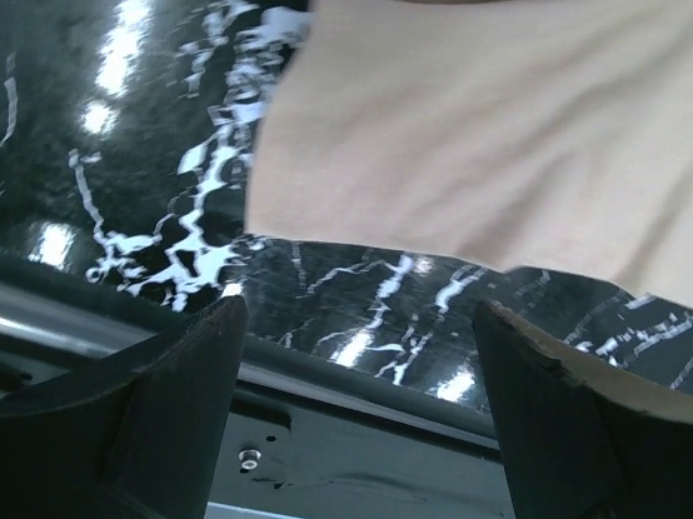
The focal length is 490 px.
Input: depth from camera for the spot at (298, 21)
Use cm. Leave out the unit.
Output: 17.8
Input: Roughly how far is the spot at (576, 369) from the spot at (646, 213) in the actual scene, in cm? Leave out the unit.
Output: 19.6
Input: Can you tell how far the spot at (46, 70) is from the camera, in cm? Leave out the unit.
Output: 18.1
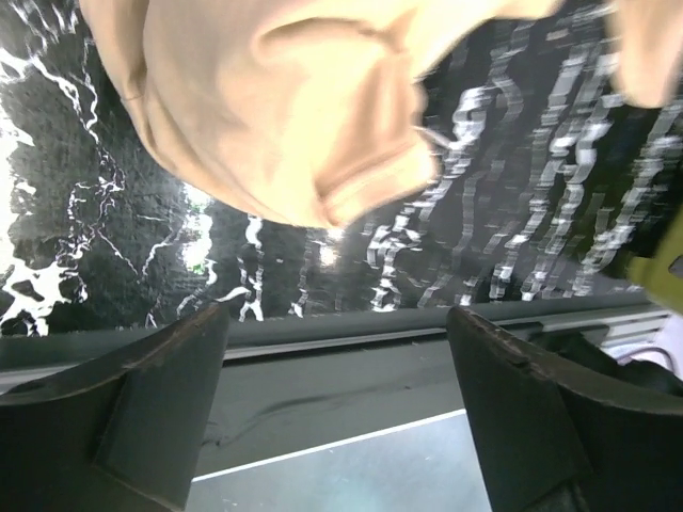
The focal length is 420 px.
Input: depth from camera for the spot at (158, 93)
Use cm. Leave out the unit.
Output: 20.8
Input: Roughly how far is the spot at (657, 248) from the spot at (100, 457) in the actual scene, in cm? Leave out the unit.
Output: 66.5
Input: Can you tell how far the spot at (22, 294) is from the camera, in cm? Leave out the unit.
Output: 23.8
